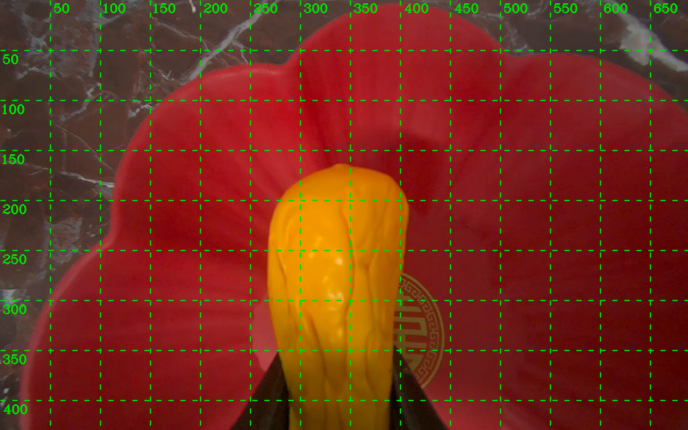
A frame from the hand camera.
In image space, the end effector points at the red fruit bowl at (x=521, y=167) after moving up.
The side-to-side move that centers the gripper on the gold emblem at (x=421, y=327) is 2 in to the right.
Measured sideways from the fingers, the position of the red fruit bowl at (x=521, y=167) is 3 in to the right.
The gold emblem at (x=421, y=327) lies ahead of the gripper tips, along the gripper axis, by 1 in.
